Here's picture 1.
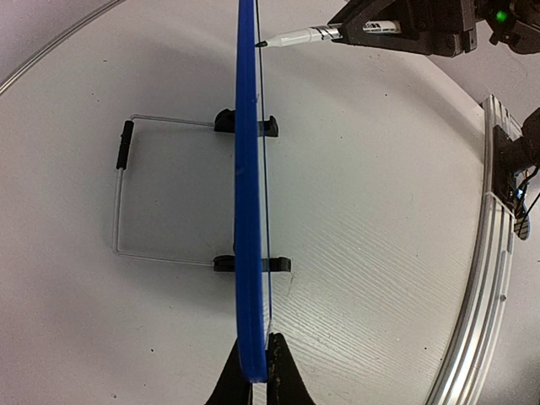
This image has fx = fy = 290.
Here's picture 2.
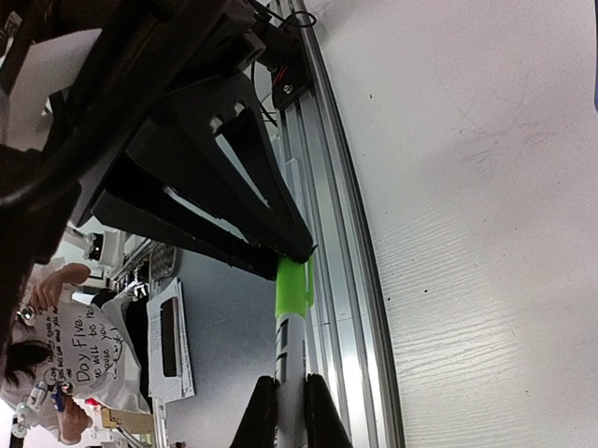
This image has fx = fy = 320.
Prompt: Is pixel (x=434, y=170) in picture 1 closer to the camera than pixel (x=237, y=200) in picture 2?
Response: no

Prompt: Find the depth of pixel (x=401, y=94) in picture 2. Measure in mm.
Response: 314

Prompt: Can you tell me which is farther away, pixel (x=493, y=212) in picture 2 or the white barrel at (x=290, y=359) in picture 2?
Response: pixel (x=493, y=212) in picture 2

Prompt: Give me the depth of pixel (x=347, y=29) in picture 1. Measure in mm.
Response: 158

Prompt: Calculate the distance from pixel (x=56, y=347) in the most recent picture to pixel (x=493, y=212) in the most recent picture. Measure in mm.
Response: 1120

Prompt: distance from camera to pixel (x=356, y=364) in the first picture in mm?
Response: 264

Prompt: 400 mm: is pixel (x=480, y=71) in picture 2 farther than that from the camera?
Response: no

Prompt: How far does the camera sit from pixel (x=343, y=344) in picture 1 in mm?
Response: 269

